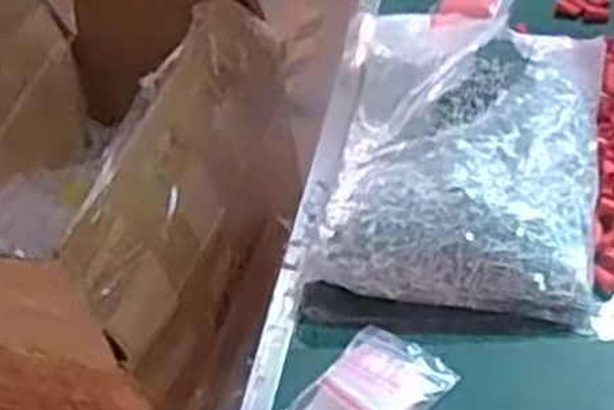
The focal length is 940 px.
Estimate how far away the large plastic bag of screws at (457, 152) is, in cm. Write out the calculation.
Edges: (473, 20), (473, 309)
True size: about 21.8 cm
Size in pixels = 309 - 20 = 289 px
Distance from the camera = focal length * true size / size in pixels = 940 * 21.8 / 289 = 70.9 cm
